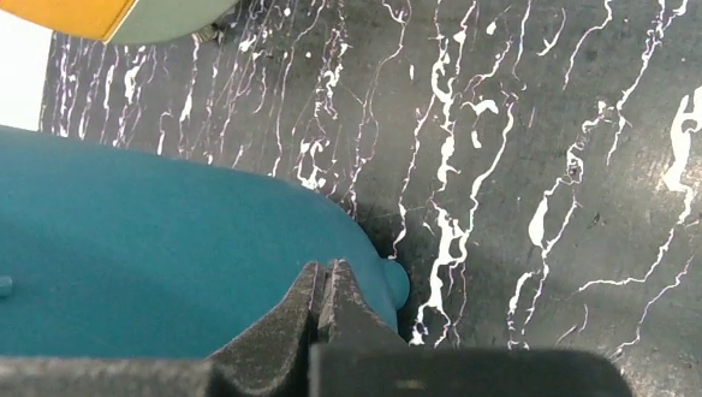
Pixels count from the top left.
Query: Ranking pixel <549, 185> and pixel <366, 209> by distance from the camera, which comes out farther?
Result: Pixel <366, 209>.
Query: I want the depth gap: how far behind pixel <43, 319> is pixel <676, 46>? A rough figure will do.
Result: I'd say 100 millimetres.
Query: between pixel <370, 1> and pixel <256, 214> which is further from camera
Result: Pixel <370, 1>, I'd say.
